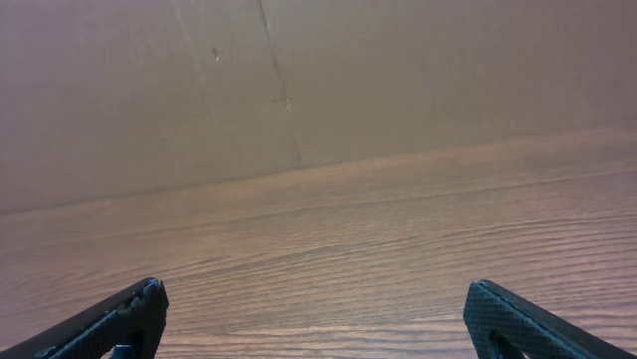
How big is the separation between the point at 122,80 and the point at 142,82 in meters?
0.038

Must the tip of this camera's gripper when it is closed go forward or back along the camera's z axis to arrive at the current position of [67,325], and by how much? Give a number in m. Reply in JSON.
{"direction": "back", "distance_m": 0.031}

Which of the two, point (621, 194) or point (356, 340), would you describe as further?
point (621, 194)

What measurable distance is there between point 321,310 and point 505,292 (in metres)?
0.266

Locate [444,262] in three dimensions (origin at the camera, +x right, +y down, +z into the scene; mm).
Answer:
(138, 90, 345)

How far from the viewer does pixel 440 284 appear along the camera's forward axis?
31.9cm

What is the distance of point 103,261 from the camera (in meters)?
0.490

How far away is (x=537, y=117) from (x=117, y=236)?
2.482ft

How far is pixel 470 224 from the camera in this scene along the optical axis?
1.282ft

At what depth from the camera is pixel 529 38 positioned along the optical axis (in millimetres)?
504

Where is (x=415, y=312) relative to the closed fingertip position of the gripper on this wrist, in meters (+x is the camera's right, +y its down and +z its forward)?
(0.093, 0.089, 0.202)

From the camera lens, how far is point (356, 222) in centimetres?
44.5

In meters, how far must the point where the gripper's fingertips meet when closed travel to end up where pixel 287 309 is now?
0.260

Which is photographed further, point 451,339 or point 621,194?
point 621,194

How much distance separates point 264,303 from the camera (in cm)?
34.6

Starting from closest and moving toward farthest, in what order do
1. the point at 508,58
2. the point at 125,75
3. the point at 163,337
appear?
the point at 163,337, the point at 508,58, the point at 125,75

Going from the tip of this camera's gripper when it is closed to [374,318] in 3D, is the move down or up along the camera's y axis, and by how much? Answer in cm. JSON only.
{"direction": "down", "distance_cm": 9.6}

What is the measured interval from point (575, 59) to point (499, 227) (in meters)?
0.348

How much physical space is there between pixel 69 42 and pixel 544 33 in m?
0.802

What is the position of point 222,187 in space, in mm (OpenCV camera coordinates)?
(-186, 20, 647)

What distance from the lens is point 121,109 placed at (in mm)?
624

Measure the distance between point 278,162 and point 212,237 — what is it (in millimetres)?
218

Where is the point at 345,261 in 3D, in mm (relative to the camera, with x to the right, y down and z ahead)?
(35, 98, 378)

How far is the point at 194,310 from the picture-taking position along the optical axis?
0.357 meters

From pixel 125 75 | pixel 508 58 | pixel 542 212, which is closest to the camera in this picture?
pixel 542 212

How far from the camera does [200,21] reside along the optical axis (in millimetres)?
537
